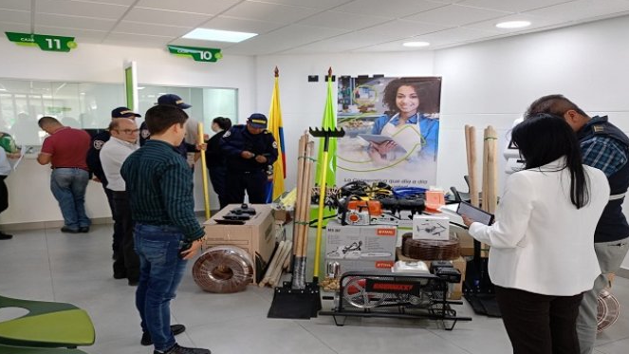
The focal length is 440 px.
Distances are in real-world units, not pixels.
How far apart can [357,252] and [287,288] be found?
687 millimetres

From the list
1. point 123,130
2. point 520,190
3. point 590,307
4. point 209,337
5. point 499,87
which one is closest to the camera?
point 520,190

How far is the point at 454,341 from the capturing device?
122 inches

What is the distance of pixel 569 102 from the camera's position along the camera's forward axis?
7.44 ft

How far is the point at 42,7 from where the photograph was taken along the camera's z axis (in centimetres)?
421

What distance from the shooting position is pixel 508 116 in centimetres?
567

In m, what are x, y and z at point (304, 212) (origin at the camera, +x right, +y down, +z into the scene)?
(-0.09, 0.31, 3.93)

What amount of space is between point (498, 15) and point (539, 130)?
10.4 ft

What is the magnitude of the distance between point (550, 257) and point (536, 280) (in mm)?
107

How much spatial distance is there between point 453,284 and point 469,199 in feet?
3.88

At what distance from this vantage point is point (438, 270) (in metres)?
3.31

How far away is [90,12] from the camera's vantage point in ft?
14.5

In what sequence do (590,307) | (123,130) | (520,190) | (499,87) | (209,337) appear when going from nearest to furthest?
(520,190) < (590,307) < (209,337) < (123,130) < (499,87)

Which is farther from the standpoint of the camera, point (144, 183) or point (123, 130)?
point (123, 130)

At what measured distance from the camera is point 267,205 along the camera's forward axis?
5.07 meters

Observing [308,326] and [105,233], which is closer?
[308,326]

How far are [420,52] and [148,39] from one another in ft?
12.9

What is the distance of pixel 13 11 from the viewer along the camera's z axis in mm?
4388

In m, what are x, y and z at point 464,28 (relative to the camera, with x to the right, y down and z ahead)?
(1.74, -1.71, 5.15)

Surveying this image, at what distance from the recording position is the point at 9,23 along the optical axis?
4.92 m

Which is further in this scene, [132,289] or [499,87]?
[499,87]

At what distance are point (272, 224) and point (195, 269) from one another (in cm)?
117

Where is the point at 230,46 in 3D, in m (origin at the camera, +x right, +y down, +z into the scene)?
(-1.21, -1.86, 6.40)
